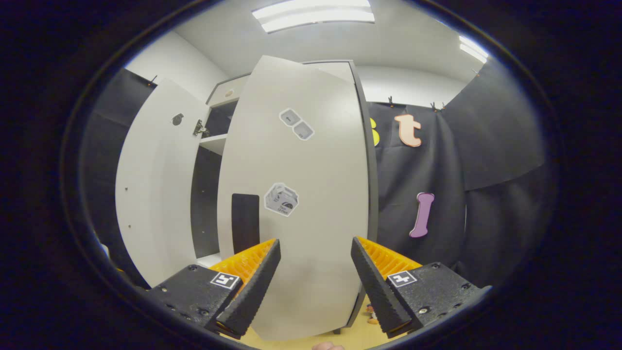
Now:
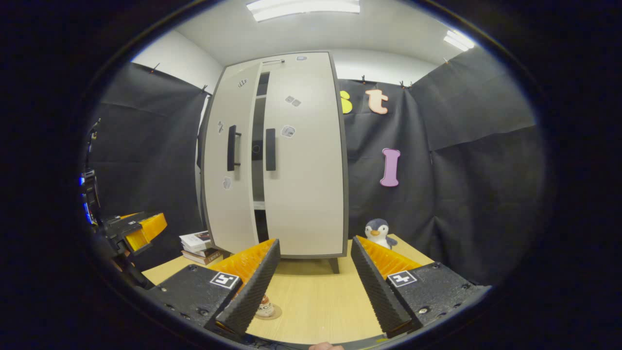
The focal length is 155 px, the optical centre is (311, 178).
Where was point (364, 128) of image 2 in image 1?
[394, 166]
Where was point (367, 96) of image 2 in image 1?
[397, 124]
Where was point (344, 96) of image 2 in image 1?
[370, 124]
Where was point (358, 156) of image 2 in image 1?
[386, 203]
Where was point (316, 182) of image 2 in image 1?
[322, 280]
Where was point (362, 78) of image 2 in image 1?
[389, 99]
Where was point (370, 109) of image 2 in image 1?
[401, 140]
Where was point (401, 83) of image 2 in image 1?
[433, 105]
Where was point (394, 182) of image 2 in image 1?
[424, 231]
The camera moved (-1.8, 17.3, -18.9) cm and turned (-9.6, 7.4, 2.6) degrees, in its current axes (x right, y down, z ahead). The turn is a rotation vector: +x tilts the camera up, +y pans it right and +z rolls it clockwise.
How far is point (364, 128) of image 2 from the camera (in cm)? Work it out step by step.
In image 1: (394, 166)
Lens distortion: too large to triangulate
Estimated depth ~ 99.8 cm
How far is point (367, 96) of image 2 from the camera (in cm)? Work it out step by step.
In image 1: (397, 124)
Lens distortion: too large to triangulate
Estimated depth ~ 100.3 cm
